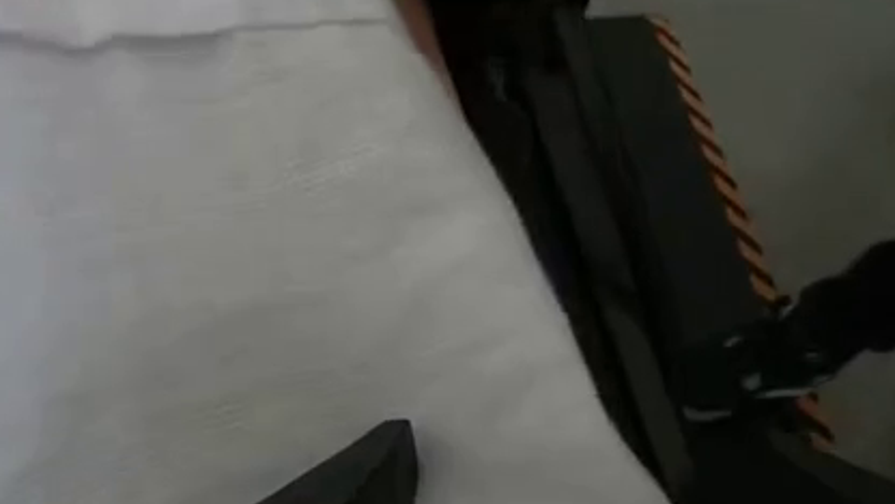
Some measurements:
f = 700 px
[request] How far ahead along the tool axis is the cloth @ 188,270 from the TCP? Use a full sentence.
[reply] Measured along the approach axis, the fingertips are short of the cloth @ 188,270 by 0.014 metres.
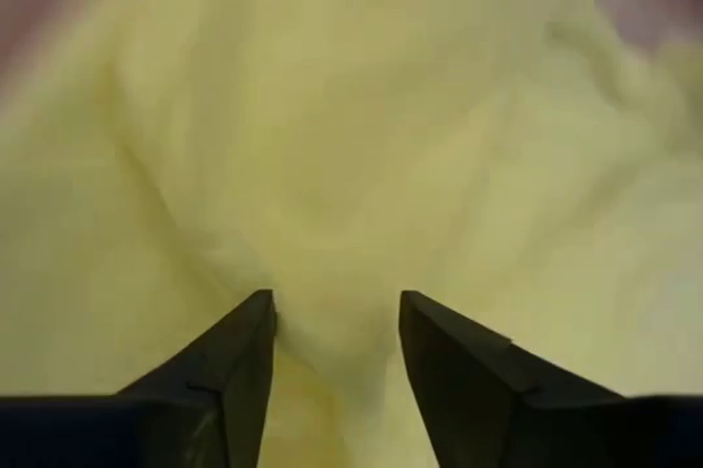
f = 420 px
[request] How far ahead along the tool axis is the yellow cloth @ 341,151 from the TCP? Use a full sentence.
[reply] Measured along the approach axis, the fingertips are short of the yellow cloth @ 341,151 by 0.061 metres.
